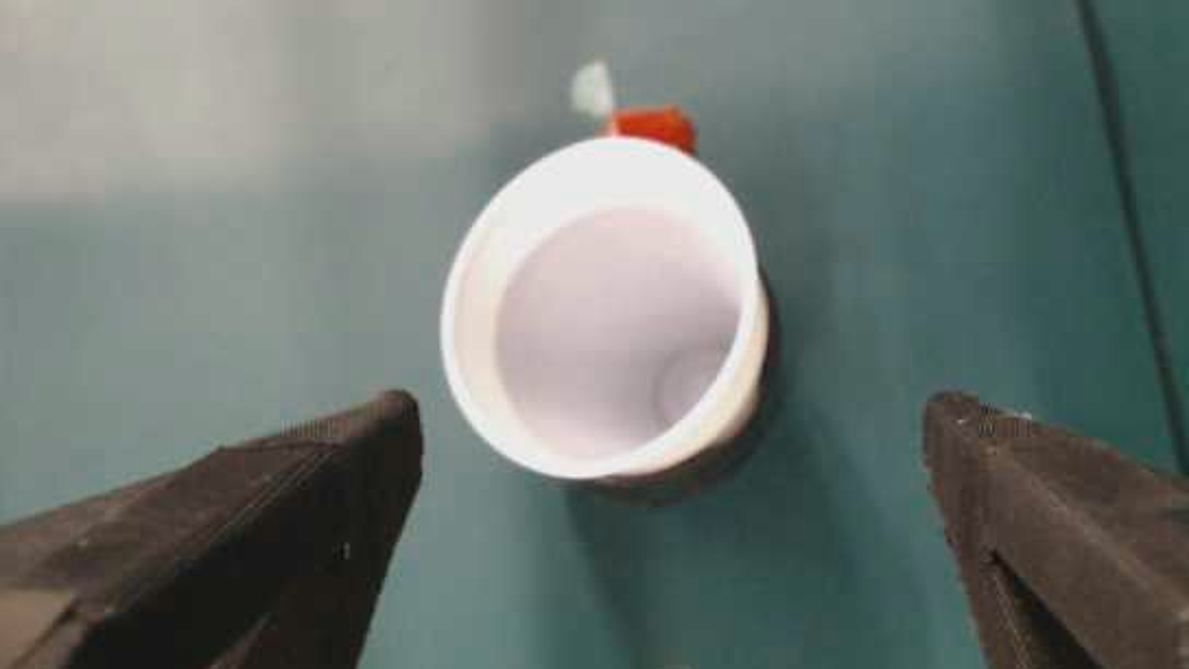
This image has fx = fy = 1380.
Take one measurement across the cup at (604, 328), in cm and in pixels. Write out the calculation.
Actual span ≈ 8.1 cm
Edge pixels: (604, 138), (604, 482)
Apparent span = 482 - 138 = 344 px
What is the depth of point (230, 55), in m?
0.429
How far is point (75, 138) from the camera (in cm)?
42.4
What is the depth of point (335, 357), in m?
0.405
